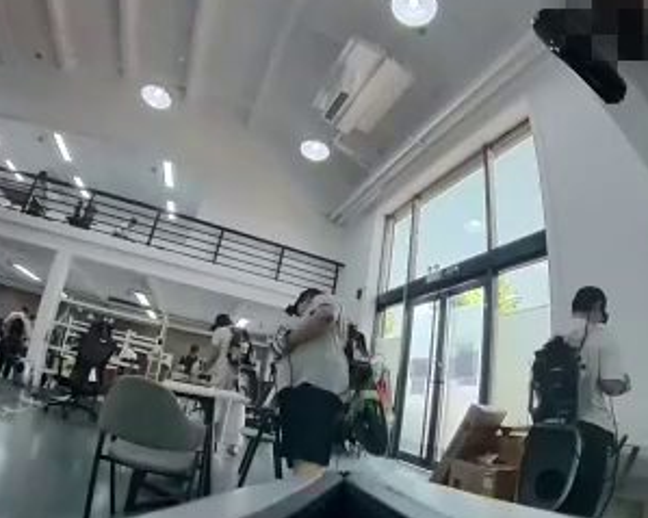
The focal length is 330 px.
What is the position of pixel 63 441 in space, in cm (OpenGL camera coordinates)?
(-261.0, -165.8, -246.3)

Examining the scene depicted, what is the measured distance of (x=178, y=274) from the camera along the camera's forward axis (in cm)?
620.8

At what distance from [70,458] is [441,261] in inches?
204.28

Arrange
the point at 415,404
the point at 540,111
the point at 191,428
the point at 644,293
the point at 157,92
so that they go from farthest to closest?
the point at 157,92, the point at 415,404, the point at 540,111, the point at 644,293, the point at 191,428

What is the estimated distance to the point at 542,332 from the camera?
288.4 cm

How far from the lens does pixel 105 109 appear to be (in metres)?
6.437

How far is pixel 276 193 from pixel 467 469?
6.839 m

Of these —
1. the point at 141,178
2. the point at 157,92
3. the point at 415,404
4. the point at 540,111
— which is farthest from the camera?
the point at 141,178

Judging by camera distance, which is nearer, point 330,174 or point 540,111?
point 540,111

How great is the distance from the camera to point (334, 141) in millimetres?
6525

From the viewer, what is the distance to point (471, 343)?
3.750 metres

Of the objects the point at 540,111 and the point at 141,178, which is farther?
the point at 141,178

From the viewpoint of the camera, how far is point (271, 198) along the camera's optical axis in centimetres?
759.9

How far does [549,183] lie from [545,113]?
105.5 centimetres

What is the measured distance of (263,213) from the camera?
7457 millimetres

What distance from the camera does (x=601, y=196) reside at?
2.500 metres

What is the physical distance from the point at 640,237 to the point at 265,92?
6.615 meters

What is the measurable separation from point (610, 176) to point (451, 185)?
2968 millimetres

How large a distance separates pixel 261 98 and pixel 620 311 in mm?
6978

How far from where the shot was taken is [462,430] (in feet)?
6.932

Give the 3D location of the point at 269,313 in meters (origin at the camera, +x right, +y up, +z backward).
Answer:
(-1.237, -1.206, -7.309)

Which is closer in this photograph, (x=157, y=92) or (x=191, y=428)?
(x=191, y=428)

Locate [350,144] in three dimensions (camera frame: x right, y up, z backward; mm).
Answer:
(497, 2318, -6538)
